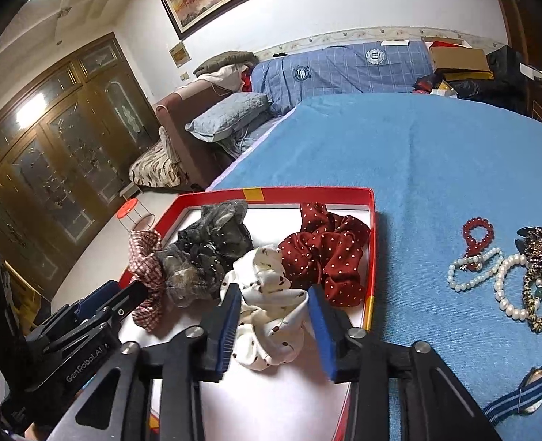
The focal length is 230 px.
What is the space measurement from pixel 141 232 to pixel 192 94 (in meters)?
1.668

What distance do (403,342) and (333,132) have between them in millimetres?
350

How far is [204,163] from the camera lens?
1725 millimetres

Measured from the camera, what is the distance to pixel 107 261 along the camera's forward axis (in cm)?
192.3

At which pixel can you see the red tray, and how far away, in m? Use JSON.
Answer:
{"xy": [370, 234], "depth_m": 0.177}

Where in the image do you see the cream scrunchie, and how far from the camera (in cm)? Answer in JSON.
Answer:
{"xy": [271, 311], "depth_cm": 11.8}

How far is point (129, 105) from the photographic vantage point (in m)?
2.617

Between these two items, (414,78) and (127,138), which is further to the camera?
(127,138)

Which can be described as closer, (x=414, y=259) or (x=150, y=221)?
(x=414, y=259)

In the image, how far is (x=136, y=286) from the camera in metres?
0.153

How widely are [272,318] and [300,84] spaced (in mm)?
1734

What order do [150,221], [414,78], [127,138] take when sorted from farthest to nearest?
[127,138], [150,221], [414,78]

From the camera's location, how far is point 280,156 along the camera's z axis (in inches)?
14.21

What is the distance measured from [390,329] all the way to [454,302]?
0.061 metres

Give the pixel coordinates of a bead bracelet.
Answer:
[476,234]

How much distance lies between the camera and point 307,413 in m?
0.109

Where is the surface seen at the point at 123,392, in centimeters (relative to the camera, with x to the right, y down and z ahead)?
(-4.4, 5.0, 4.0)

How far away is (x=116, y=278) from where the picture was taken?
1.653 metres

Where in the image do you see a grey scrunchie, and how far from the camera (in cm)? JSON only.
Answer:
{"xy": [208, 249], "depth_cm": 18.1}

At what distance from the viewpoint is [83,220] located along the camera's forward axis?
2.361m

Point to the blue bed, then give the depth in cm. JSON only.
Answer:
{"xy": [424, 154], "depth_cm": 25.5}

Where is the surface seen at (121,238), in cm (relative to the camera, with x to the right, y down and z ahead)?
(-170.3, 18.9, 212.4)
